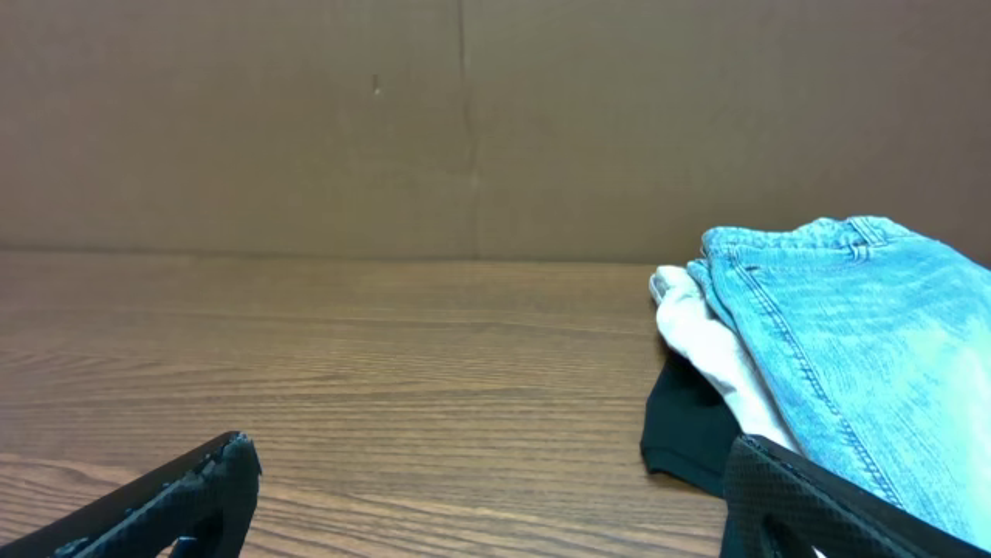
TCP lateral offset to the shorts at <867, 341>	Right: 24.1 cm.
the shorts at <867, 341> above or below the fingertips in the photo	Above.
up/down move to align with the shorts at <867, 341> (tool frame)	Down: 10.0 cm.
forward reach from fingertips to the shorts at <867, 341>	20.4 cm.
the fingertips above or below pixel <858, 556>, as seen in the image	Above.
